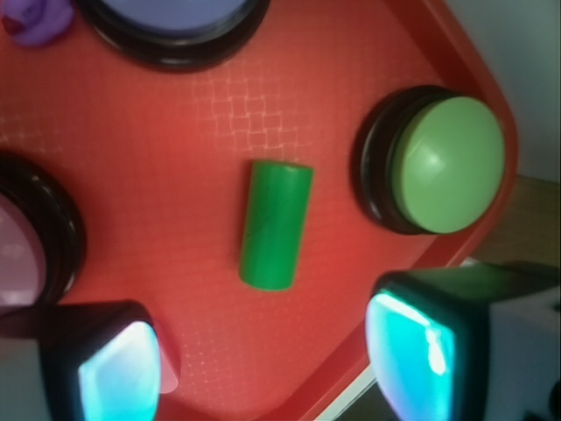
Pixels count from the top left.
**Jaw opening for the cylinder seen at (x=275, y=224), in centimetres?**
The breadth of the cylinder seen at (x=275, y=224) is about 2.8 cm.

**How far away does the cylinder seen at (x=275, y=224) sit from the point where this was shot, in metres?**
Relative to the camera, the cylinder seen at (x=275, y=224) sits at a depth of 0.131 m.

